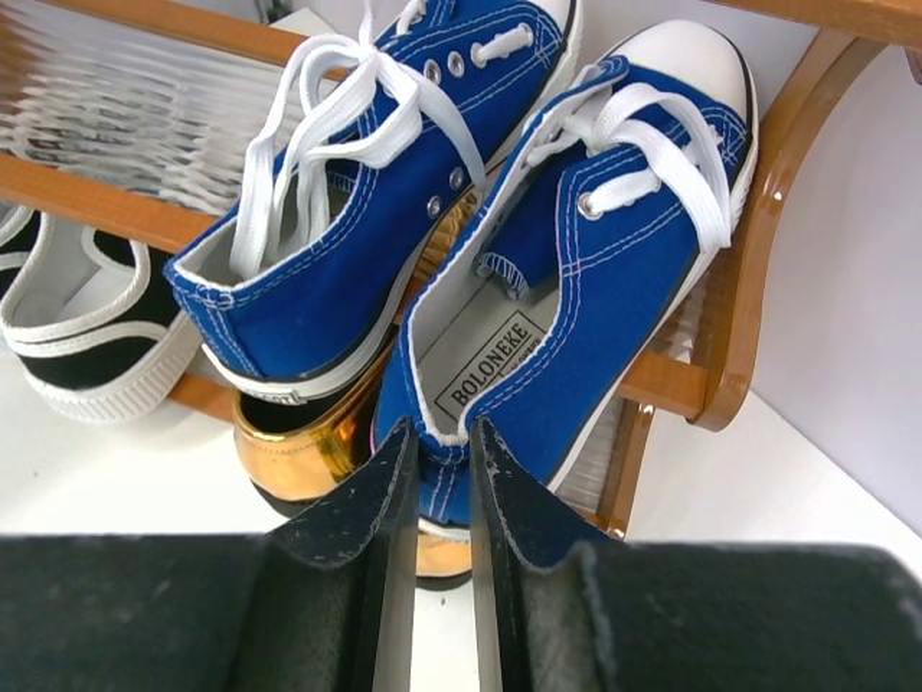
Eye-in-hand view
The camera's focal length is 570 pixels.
For the blue sneaker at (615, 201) to get to the ribbed sole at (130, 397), it must be dragged across the image to the left.
the blue sneaker is the destination; in depth from the camera, the ribbed sole goes closer
Vertical direction in the photo, the blue sneaker to the ribbed sole: down.
